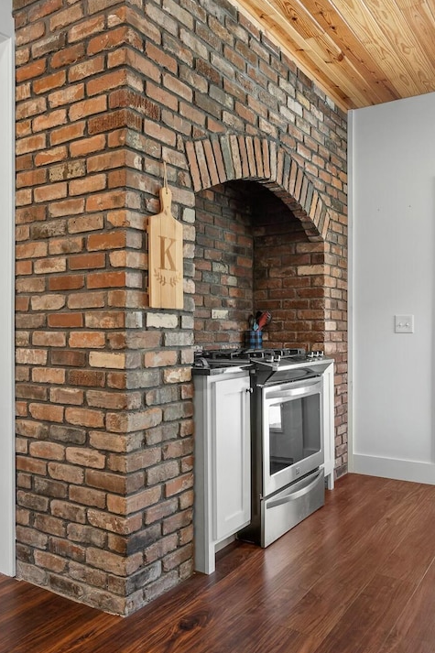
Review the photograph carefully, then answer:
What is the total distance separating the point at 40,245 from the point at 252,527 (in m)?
1.57

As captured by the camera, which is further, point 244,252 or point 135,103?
point 244,252

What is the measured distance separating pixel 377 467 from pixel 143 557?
2221mm

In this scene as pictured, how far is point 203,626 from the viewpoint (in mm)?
1891

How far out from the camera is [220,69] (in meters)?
2.50

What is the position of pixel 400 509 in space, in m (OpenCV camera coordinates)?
(1.02, 1.02, 3.06)

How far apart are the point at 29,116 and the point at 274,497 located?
1.99 m

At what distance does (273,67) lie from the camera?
296 cm

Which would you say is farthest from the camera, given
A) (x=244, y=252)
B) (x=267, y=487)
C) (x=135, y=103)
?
(x=244, y=252)

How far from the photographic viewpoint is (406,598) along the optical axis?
2078 mm

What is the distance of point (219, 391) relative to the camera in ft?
7.62

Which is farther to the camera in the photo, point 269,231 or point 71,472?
point 269,231

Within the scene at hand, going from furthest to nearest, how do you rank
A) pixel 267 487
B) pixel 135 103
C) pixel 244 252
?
1. pixel 244 252
2. pixel 267 487
3. pixel 135 103

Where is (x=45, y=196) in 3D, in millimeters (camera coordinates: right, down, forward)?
(-672, -508, 2189)

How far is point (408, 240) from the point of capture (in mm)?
3683

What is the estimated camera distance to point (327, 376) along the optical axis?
3406mm

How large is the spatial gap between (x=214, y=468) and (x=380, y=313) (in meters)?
1.99

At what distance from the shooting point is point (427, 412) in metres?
3.61

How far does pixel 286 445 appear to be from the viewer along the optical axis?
2808 millimetres

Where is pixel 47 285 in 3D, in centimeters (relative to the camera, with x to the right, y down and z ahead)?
(-66, -16, 218)

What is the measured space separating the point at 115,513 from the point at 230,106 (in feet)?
5.98

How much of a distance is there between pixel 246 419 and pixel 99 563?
2.87ft

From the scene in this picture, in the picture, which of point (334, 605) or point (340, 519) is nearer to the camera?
point (334, 605)
